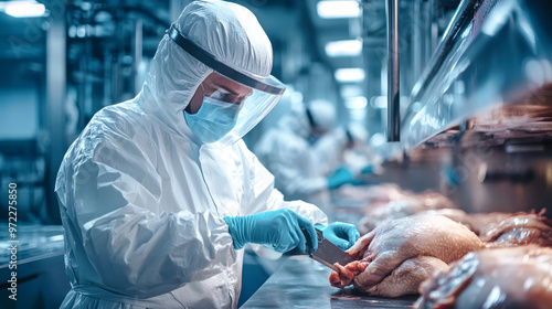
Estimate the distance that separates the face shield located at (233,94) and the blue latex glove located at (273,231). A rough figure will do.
37 cm

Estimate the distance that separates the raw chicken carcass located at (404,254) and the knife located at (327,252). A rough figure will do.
18 cm

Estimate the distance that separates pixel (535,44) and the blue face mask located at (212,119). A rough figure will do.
91 cm

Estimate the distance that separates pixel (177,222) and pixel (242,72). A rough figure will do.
40 cm

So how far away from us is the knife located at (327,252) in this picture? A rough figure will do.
155 cm

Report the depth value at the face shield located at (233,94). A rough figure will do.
163 cm

